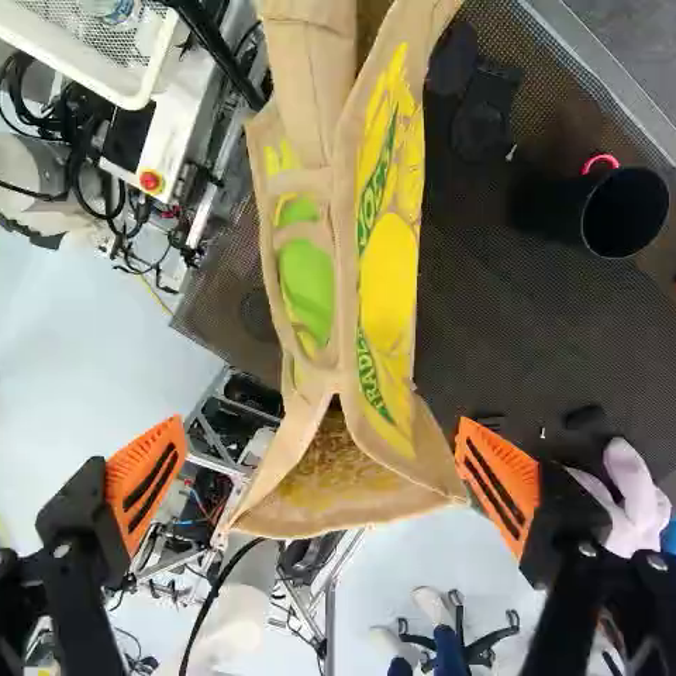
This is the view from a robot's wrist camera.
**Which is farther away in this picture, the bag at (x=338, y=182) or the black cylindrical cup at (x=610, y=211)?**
That would be the black cylindrical cup.

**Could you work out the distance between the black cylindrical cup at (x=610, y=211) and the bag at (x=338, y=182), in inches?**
About 14.5 in.

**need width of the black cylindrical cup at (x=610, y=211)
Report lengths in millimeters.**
My estimate is 80 mm.

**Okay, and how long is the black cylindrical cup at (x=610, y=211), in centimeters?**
It's about 17.3 cm long.

